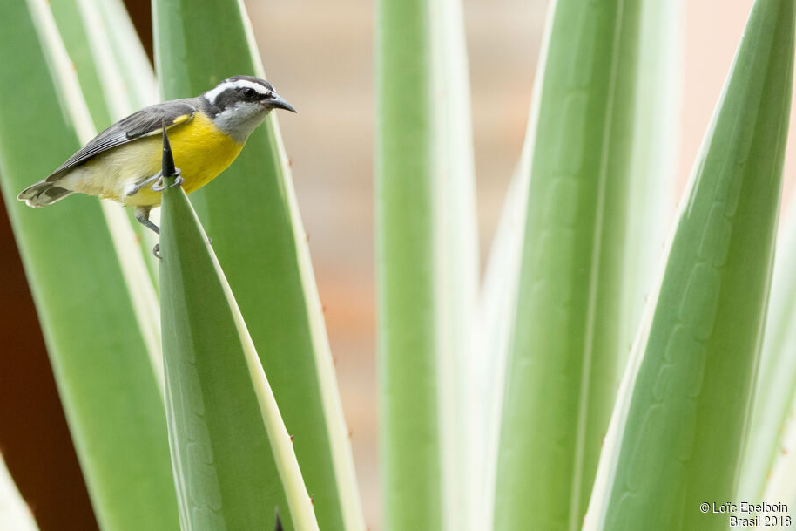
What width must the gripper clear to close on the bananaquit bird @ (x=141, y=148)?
3.5 centimeters
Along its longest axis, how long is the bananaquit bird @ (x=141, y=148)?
10.3 centimeters
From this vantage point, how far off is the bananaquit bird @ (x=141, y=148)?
47.7 centimeters
